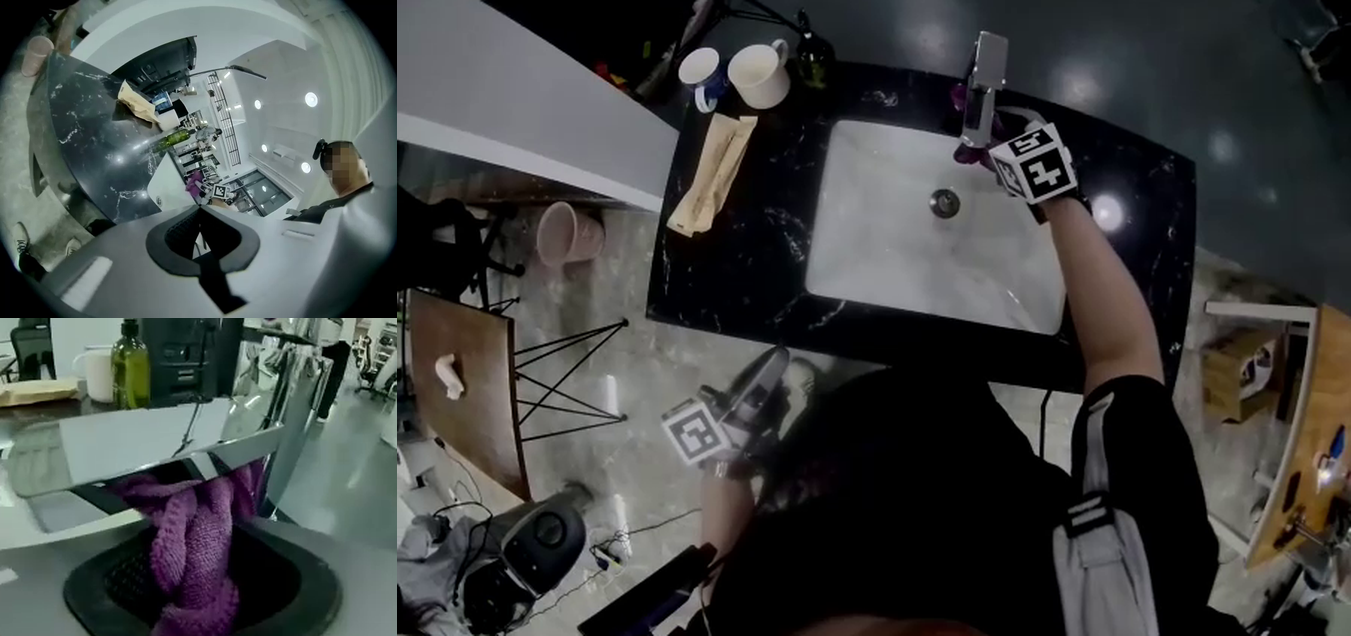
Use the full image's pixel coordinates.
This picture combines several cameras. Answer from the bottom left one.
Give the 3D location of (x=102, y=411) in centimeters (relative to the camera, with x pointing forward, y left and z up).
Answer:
(32.1, 17.2, 10.9)

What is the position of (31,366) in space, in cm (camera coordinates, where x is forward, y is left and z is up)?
(136.7, 160.2, 92.0)

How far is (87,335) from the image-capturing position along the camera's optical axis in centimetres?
61.0

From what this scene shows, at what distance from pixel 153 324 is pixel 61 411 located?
868mm

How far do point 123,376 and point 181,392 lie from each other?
0.969m

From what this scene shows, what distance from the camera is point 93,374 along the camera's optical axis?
0.306 metres

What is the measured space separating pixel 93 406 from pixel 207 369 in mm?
1024

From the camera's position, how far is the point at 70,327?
1.819 ft

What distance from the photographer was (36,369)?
1411 millimetres

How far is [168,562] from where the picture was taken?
86 mm

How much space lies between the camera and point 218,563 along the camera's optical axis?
96 millimetres

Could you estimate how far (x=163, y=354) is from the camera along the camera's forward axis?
95.7cm

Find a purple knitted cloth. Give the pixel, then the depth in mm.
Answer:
(199,548), 96 mm

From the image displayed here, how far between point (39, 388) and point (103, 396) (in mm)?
145

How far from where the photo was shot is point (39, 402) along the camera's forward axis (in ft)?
1.046

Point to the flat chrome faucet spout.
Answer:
[138, 447]
